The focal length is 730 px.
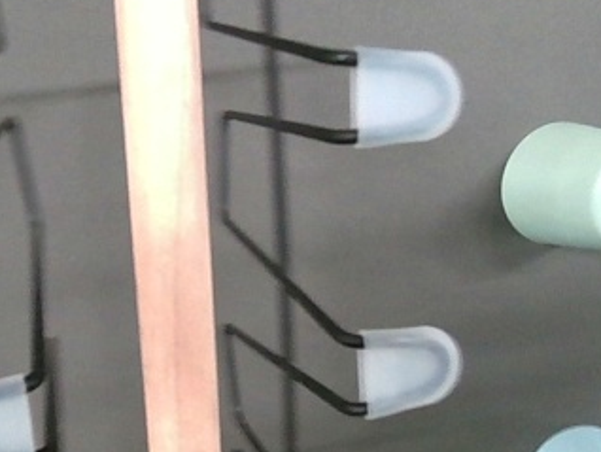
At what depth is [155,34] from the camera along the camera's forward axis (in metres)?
0.119

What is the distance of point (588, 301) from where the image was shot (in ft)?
1.619

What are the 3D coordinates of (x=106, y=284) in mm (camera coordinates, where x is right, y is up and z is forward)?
(-114, -34, 422)

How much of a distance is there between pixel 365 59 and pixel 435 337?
64 millimetres

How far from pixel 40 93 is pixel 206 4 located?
0.343 feet

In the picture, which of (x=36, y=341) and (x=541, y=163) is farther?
(x=541, y=163)

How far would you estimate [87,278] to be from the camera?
41.9 centimetres

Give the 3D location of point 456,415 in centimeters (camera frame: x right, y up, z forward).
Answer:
(10.2, -12.5, 48.4)

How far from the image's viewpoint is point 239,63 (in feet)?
1.385

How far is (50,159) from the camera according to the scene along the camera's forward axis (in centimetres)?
40.6

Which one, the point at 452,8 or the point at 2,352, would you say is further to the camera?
the point at 452,8

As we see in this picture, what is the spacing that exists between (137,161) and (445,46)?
14.02 inches

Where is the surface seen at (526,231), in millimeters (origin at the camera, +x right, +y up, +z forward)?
(137, -4, 461)

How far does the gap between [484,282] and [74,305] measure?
0.838 feet

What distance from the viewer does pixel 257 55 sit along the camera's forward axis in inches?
16.70

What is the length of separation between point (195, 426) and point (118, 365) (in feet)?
1.034

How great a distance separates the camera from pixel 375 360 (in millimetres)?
170

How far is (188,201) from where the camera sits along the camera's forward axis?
0.125 meters

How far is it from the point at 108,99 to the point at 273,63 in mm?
95

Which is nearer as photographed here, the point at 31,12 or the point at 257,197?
the point at 31,12

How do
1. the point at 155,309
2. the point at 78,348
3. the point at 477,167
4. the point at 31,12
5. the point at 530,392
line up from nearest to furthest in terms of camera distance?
the point at 155,309, the point at 31,12, the point at 78,348, the point at 477,167, the point at 530,392

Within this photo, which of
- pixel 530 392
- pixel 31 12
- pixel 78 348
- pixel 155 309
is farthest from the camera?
pixel 530 392

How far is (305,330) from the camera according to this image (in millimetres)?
453
